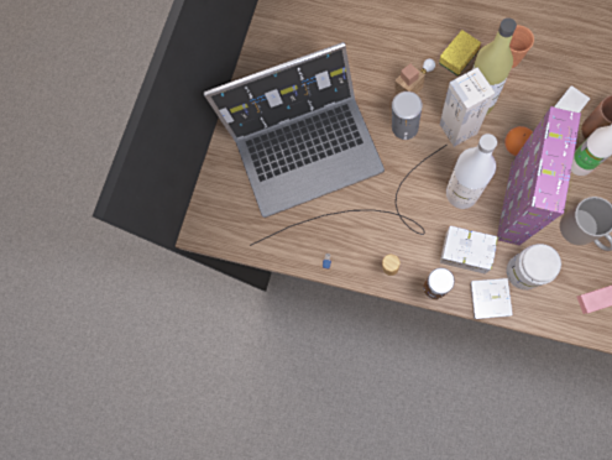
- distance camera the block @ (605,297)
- 99.0 cm
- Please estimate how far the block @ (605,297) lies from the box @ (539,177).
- 38.0 cm
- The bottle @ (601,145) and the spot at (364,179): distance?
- 51.8 cm
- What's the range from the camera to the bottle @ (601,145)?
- 94.3 cm
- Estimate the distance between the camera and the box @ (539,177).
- 81.8 cm
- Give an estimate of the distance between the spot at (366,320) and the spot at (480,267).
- 101.2 cm
